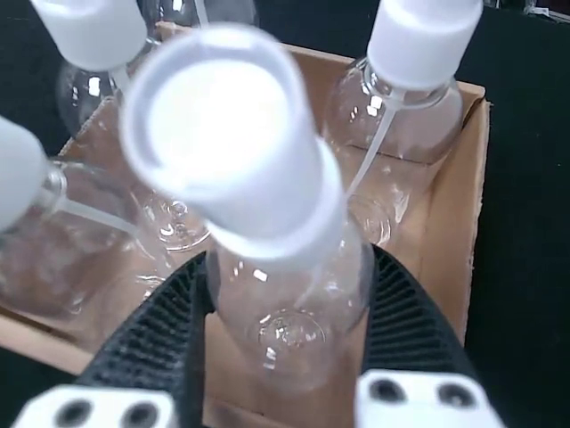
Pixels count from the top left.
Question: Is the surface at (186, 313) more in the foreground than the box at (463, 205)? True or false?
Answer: True

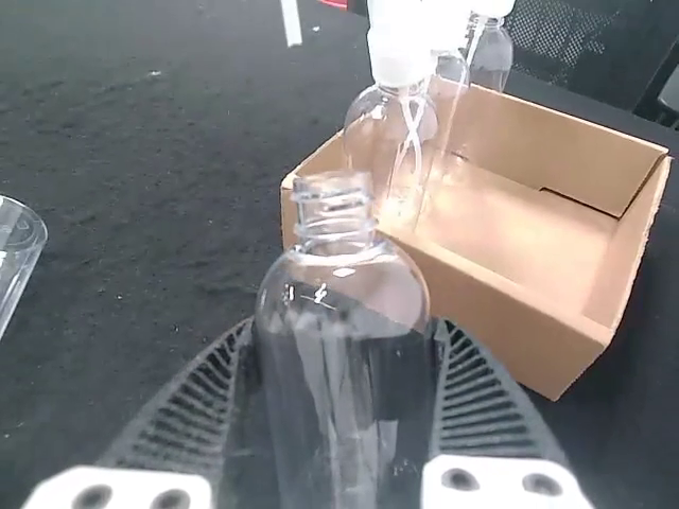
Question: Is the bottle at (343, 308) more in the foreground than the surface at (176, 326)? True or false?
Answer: True

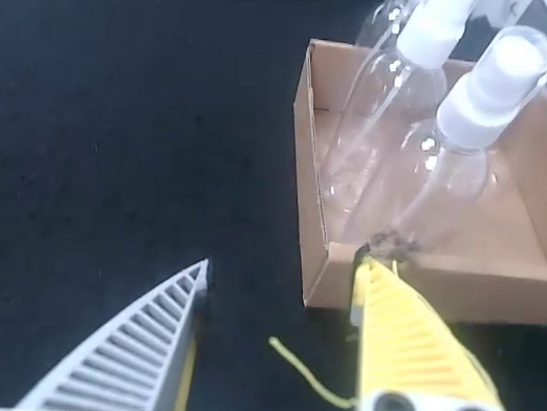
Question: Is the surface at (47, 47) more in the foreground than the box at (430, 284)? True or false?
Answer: False

